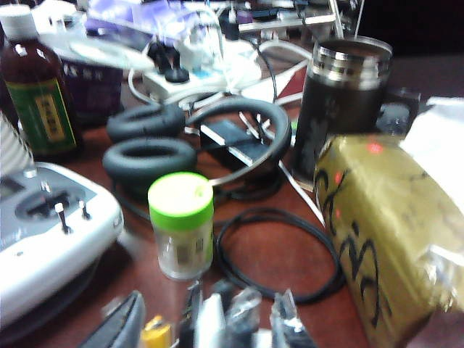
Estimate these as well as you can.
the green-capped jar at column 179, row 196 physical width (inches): 1.8
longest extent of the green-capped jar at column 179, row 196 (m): 0.093
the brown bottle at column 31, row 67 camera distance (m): 0.348
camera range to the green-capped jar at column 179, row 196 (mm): 256
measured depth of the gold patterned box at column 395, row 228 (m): 0.224
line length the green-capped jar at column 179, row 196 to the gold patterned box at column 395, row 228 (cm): 15.6
